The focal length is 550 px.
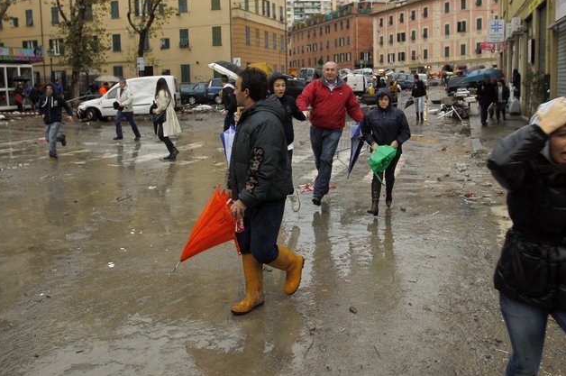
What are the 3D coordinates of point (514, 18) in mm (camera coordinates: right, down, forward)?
(10913, -7993, 25038)

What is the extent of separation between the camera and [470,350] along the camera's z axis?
3.57 m

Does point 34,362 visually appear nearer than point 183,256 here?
Yes

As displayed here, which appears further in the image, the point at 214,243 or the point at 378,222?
the point at 378,222

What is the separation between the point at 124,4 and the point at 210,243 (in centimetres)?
5108

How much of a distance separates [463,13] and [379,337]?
229ft

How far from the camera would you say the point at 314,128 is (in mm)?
7606

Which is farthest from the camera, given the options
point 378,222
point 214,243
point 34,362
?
point 378,222

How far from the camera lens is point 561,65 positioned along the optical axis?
47.5 ft

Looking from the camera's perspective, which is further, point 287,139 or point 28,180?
point 28,180

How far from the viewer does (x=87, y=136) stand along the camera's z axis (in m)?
18.4

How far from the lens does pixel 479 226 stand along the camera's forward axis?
6.45 m

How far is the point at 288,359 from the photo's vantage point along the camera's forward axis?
3.54 metres

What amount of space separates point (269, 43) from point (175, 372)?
51.2 meters

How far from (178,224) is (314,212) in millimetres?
1792

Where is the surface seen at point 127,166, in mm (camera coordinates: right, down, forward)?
(-3279, -468, 11801)

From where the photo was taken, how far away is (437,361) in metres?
3.44

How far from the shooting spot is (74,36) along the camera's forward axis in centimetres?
3122

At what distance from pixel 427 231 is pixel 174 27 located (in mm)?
46565

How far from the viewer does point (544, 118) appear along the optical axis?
2.25 meters

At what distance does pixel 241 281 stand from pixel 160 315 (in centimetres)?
86

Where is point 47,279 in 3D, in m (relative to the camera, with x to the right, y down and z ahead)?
(-2.15, 0.83, 5.21)

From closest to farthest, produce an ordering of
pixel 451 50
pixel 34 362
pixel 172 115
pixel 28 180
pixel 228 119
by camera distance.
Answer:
1. pixel 34 362
2. pixel 228 119
3. pixel 28 180
4. pixel 172 115
5. pixel 451 50
